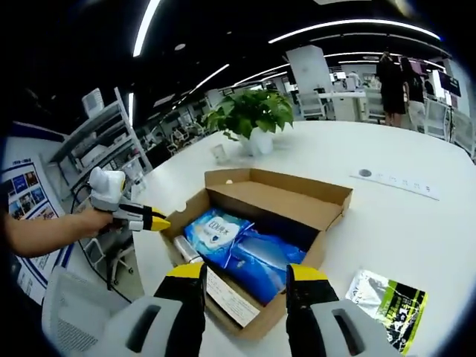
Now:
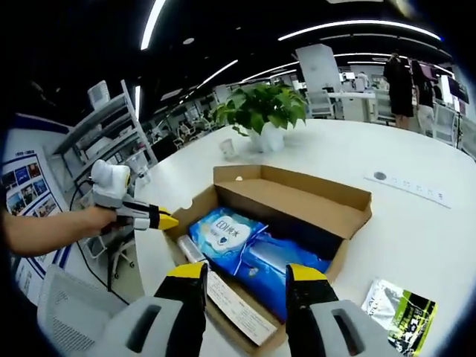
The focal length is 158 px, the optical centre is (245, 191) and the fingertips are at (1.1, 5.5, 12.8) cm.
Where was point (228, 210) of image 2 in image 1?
[220, 211]
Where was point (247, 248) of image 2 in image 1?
[235, 244]
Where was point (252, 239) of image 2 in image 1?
[239, 235]
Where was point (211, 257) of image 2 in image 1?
[204, 254]
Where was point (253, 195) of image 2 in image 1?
[242, 196]
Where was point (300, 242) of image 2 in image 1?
[283, 236]
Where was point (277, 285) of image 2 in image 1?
[261, 275]
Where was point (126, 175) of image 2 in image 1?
[122, 180]
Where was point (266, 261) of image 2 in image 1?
[252, 253]
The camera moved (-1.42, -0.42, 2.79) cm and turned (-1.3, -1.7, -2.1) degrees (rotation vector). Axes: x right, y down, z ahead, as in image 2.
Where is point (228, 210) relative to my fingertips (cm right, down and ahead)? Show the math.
Same point in image 1: (220, 211)
Lens distortion: small
Corrected for the turn = (220, 211) rotated by (1.3, 1.7, 2.1) degrees = (224, 206)
Shift in x = 224 − 228 = -4 px, too small to triangulate
Depth ≈ 34.4 cm
Right of the camera ≈ -3.7 cm
Down from the camera ≈ 4.3 cm
From the fingertips = (right, down, depth) − fingertips = (-3.7, 4.3, 34.4) − (1.1, 5.5, 12.8) = (-4.8, -1.2, 21.6) cm
Between the fingers? no
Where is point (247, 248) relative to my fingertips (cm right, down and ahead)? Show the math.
Same point in image 1: (235, 244)
Lens distortion: small
Corrected for the turn = (235, 244) rotated by (1.3, 1.7, 2.1) degrees = (238, 240)
Shift in x = 238 − 247 = -9 px, too small to triangulate
Depth ≈ 21.7 cm
Right of the camera ≈ 0.2 cm
Down from the camera ≈ 8.3 cm
From the fingertips = (right, down, depth) − fingertips = (0.2, 8.3, 21.7) − (1.1, 5.5, 12.8) = (-0.9, 2.8, 8.9) cm
Between the fingers? no
